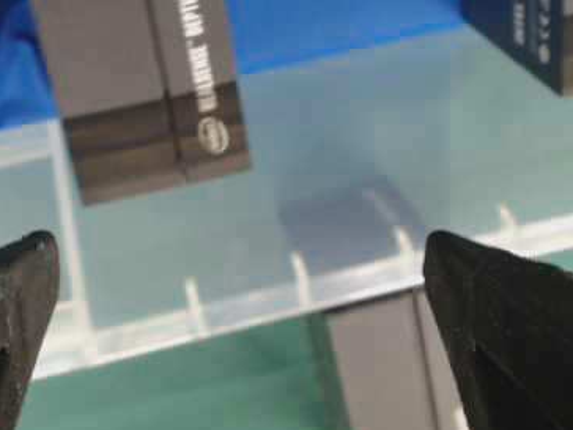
Query: what's the real distance the spot at pixel (x=501, y=226) to the spot at pixel (x=295, y=13)
Result: Approx. 5.4 in.
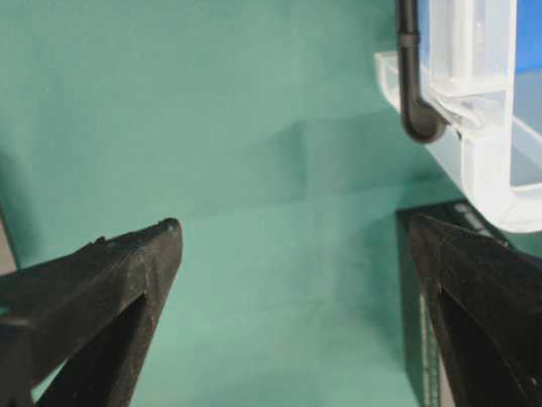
Query: what's the real distance the spot at pixel (x=402, y=259) to the spot at pixel (x=451, y=287)
Result: Approx. 12.5 in.
